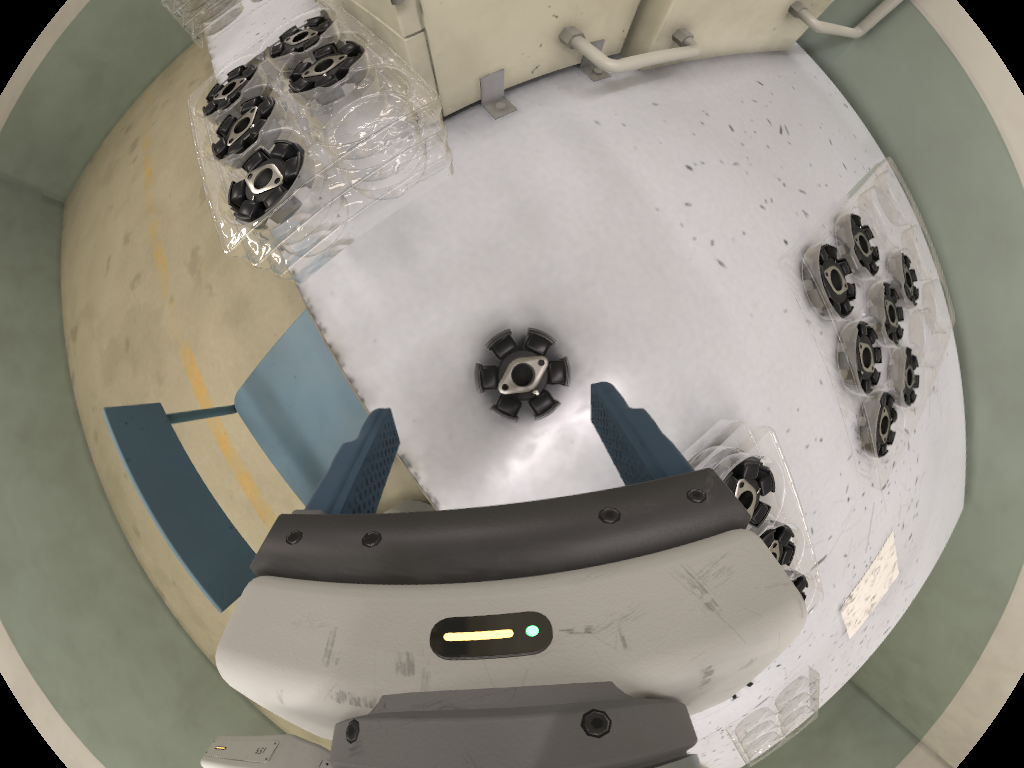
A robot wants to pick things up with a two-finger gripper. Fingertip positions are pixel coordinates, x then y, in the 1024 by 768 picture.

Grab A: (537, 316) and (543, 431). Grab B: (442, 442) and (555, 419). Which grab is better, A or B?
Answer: A

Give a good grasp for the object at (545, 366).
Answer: [[520, 316], [523, 432]]

